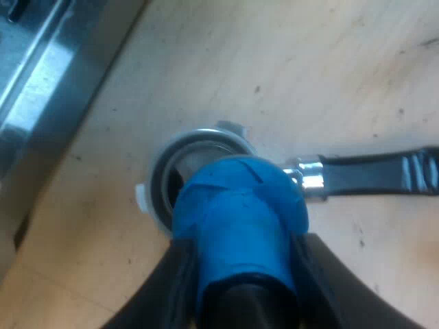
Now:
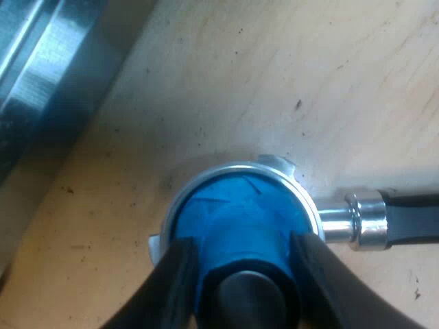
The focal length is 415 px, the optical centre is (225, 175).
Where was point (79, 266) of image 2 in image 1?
[84, 219]
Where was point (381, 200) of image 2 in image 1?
[319, 160]
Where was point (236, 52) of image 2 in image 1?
[207, 49]
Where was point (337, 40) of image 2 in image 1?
[286, 38]
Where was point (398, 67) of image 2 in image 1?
[335, 59]
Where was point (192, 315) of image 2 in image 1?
on the gripper
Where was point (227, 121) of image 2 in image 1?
[201, 103]
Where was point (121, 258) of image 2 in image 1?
[118, 212]
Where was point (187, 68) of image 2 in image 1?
[169, 61]
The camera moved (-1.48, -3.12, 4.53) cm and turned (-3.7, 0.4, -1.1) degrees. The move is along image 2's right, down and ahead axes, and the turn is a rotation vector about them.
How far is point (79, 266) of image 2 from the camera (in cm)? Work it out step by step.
Same point in image 1: (84, 219)
Lens distortion: small
Corrected for the turn = (84, 219) rotated by (3.7, -0.4, 1.1) degrees = (81, 189)
Parallax in y = 189 - 266 = -77 px
Pixels from centre = 189 - 175 = 14 px
Depth = (focal length × move down - pixels from centre × move ahead) / parallax = (415 × (-3.12) - 14 × 4.53) / (-77) = (-1294.8 - 63.42) / (-77) = -1358.22 / (-77) = 17.6 cm
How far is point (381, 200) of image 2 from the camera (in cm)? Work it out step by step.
Same point in image 1: (319, 160)
Lens distortion: small
Corrected for the turn = (319, 160) rotated by (3.7, -0.4, 1.1) degrees = (317, 135)
Parallax in y = 135 - 200 = -65 px
Pixels from centre = 135 - 175 = -40 px
Depth = (focal length × move down - pixels from centre × move ahead) / parallax = (415 × (-3.12) - (-40) × 4.53) / (-65) = (-1294.8 - (-181.2)) / (-65) = -1113.6 / (-65) = 17.1 cm
